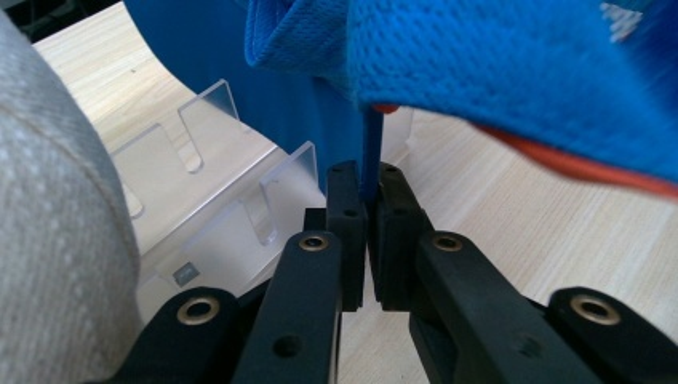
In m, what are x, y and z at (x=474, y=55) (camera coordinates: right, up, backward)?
(0.024, 0.024, -0.060)

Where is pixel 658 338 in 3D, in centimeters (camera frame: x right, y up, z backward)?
(4.9, -2.2, -5.3)

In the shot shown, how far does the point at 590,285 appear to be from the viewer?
6.84 inches

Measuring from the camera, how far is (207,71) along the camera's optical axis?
7.43 inches

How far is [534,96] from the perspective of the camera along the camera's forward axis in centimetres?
6.1

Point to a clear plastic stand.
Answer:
(216, 192)

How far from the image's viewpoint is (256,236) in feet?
0.516

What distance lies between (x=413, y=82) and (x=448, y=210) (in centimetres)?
15.1

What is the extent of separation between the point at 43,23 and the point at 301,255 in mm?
1978

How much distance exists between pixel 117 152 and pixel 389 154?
14.8 cm

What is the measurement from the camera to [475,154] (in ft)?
0.733

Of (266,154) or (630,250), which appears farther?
(266,154)

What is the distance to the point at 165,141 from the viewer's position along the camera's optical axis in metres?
0.172

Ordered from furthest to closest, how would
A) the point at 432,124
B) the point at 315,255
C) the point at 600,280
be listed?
the point at 432,124
the point at 600,280
the point at 315,255

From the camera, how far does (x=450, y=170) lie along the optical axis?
0.716 feet

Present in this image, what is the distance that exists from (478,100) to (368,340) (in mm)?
139

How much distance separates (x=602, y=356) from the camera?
50mm

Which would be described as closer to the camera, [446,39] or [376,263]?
[446,39]
